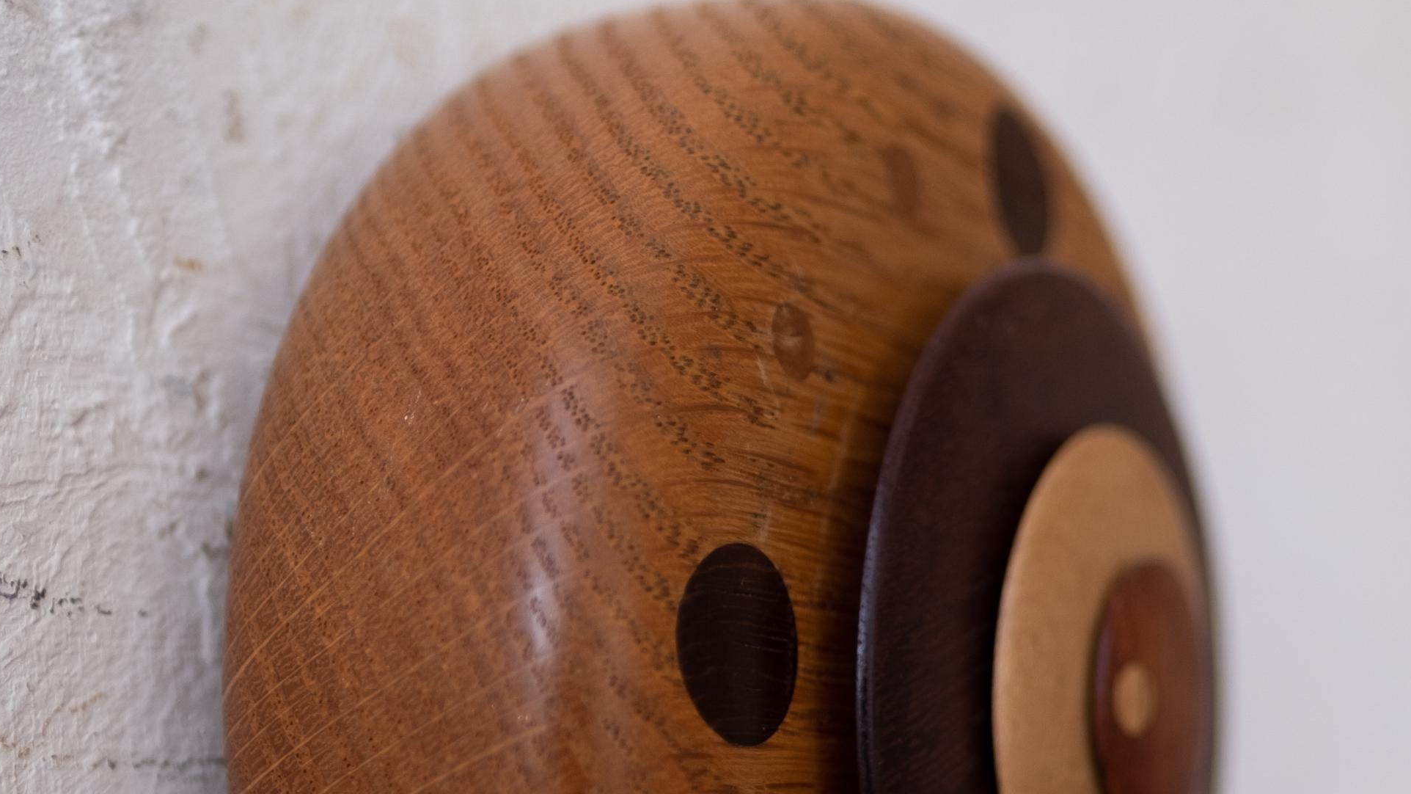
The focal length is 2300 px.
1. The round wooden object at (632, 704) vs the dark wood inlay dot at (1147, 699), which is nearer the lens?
the round wooden object
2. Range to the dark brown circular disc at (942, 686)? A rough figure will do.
20 cm
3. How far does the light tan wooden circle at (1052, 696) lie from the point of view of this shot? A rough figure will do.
21 cm
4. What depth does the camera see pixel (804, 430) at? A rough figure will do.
20 cm
